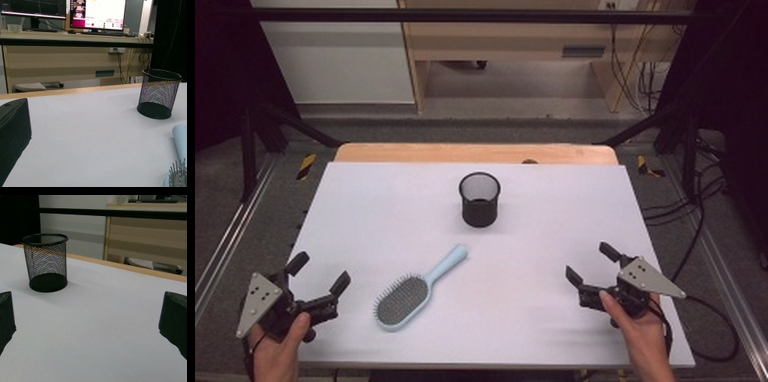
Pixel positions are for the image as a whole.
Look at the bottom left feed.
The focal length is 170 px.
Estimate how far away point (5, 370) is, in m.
0.184
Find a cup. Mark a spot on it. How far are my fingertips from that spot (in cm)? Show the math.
Where the fingertips would meet: at (84, 298), depth ≈ 11.2 cm
Cup: at (46, 262), depth ≈ 30.9 cm
Forward = object depth - fingertip depth = 30.9 - 11.2 = 19.7 cm
Right of the fingertips ≈ -5.4 cm
Down from the fingertips ≈ -5.4 cm
Distance = √(forward² + right² + down²) = √(19.7² + (-5.4)² + (-5.4)²) = 21.1 cm
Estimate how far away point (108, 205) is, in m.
1.359
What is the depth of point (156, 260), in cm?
137.9
